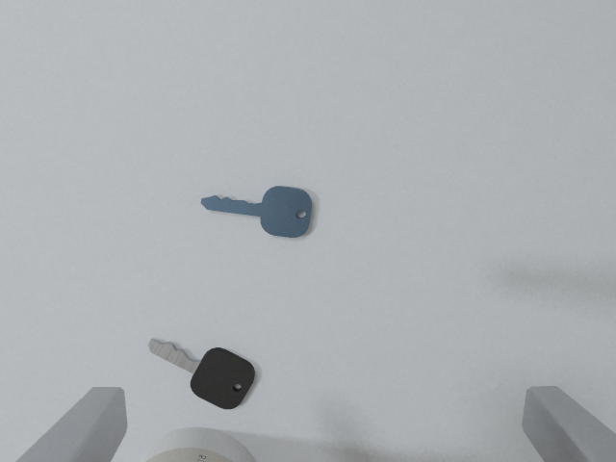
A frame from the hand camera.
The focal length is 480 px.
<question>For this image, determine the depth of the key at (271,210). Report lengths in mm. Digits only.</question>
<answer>202</answer>
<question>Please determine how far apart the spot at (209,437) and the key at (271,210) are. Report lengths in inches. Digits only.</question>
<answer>4</answer>
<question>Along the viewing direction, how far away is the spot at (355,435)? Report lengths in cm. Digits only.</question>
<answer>23</answer>
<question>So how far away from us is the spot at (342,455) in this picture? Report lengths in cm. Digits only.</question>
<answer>23</answer>
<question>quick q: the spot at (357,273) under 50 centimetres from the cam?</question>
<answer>yes</answer>
